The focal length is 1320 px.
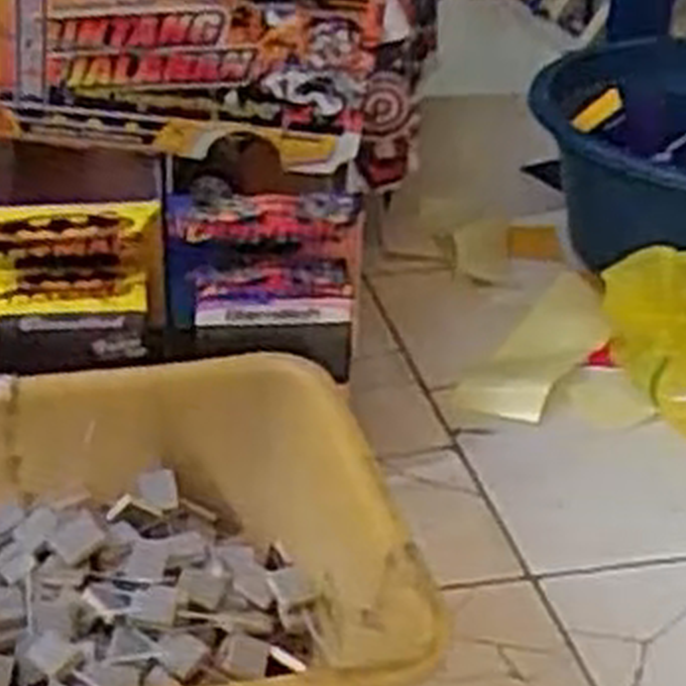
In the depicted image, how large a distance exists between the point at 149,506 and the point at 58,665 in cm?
12.5

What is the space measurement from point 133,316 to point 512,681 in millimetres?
314

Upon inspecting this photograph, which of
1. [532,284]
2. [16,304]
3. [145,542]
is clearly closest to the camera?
[145,542]

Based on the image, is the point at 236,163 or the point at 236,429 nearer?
the point at 236,429

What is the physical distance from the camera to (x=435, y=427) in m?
0.916

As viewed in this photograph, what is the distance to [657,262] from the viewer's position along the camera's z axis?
95.6cm

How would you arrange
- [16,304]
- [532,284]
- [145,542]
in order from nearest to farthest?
[145,542]
[16,304]
[532,284]

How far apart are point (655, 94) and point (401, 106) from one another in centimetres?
27.2

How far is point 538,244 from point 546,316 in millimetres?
180

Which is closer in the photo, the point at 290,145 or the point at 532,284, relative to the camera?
the point at 290,145

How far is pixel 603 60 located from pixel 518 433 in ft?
1.486

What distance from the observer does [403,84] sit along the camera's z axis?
3.513 feet

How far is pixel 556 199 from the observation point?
47.51 inches

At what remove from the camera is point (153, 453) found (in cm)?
75.3

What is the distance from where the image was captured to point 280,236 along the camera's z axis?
0.819m

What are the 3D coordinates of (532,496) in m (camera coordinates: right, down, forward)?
(0.120, 0.098, 0.858)

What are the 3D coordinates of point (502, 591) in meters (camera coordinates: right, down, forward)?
(0.091, 0.143, 0.776)

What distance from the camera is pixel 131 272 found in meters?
0.815

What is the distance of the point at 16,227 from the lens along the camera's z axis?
0.800 m

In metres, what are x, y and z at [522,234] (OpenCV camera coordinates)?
(0.161, -0.098, 1.204)

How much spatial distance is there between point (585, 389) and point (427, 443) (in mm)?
128

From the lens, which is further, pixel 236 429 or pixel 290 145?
pixel 290 145

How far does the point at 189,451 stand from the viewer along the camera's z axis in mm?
759
